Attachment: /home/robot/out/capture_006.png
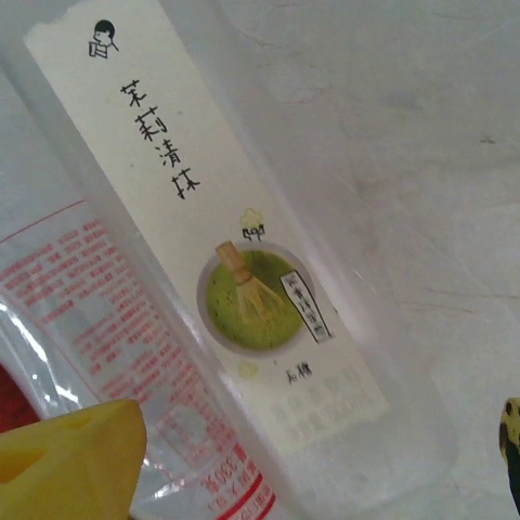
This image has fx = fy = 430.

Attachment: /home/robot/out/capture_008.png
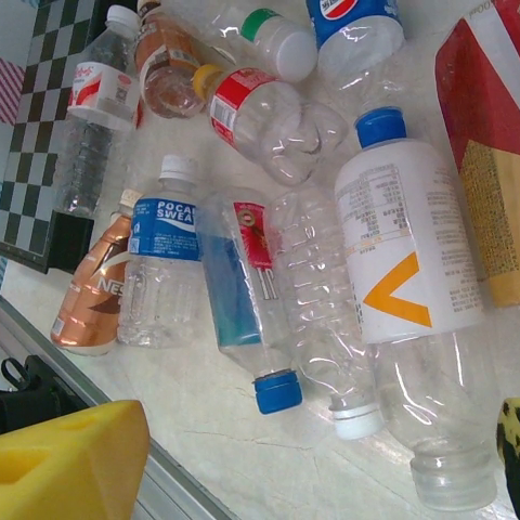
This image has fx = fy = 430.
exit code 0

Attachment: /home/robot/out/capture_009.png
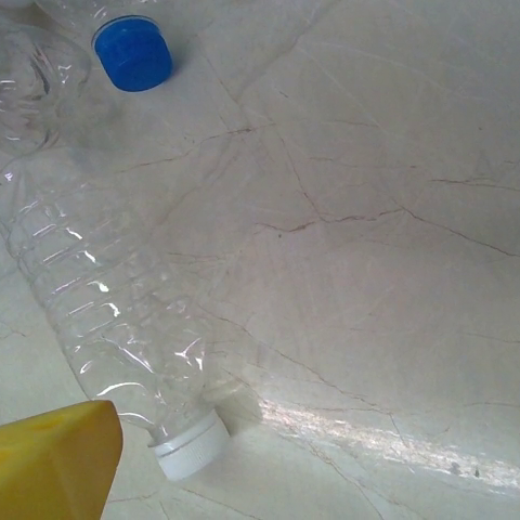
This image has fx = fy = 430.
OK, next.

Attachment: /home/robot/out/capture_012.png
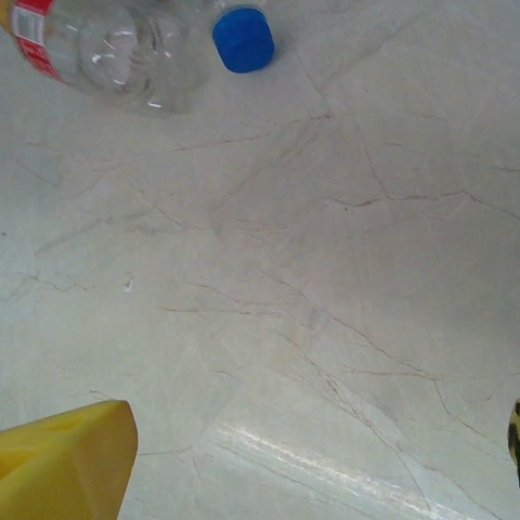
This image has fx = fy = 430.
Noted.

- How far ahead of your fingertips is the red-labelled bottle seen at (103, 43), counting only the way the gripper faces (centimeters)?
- Approx. 18.0 cm
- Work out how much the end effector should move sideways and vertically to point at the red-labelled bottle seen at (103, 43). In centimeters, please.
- Left by 11.3 cm, up by 7.7 cm
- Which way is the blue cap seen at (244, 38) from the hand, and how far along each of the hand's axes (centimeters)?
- Left by 3.9 cm, up by 7.9 cm, forward by 17.9 cm
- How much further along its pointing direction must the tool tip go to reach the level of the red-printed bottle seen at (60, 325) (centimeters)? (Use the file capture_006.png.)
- Approx. 2.2 cm
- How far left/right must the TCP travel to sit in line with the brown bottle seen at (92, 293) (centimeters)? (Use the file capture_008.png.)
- Left by 21.0 cm
